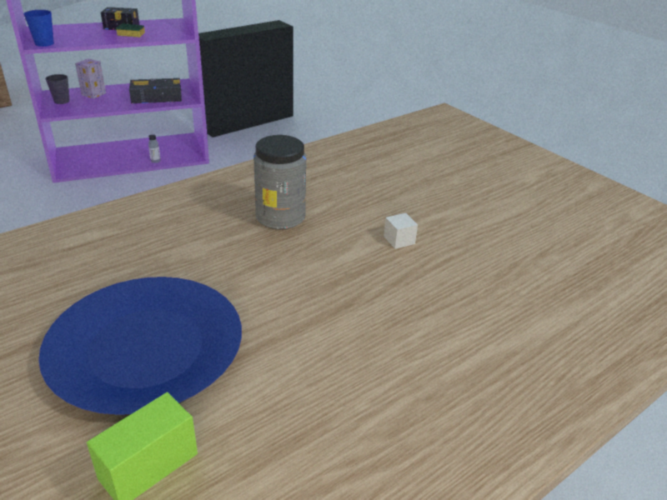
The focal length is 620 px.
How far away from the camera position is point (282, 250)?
0.97m

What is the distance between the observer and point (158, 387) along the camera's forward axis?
729 millimetres

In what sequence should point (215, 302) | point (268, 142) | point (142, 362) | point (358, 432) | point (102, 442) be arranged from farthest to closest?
point (268, 142) → point (215, 302) → point (142, 362) → point (358, 432) → point (102, 442)

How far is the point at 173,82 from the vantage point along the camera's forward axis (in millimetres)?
2538

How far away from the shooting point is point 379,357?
79.3 centimetres

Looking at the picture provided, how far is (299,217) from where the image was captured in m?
1.02

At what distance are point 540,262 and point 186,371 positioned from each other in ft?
1.87

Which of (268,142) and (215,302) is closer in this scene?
(215,302)

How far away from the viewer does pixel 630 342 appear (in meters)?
0.83

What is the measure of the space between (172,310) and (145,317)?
0.117 feet

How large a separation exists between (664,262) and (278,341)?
0.64 m

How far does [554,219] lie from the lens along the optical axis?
1.08 meters

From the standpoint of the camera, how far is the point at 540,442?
0.69m

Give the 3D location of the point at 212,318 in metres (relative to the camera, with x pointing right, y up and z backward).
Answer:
(-0.162, -0.092, -0.823)

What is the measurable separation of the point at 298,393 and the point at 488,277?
36.7cm

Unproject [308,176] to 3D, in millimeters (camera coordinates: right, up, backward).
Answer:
(-47, 140, -1172)

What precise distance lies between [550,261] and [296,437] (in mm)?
521

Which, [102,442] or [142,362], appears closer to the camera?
[102,442]

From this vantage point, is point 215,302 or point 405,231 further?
point 405,231

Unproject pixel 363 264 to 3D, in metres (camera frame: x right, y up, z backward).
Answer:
(0.046, -0.022, -0.952)

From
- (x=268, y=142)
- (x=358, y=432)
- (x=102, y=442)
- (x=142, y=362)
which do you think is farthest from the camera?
(x=268, y=142)

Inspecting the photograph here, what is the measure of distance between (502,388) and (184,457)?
38.2cm

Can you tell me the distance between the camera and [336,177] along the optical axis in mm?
1171
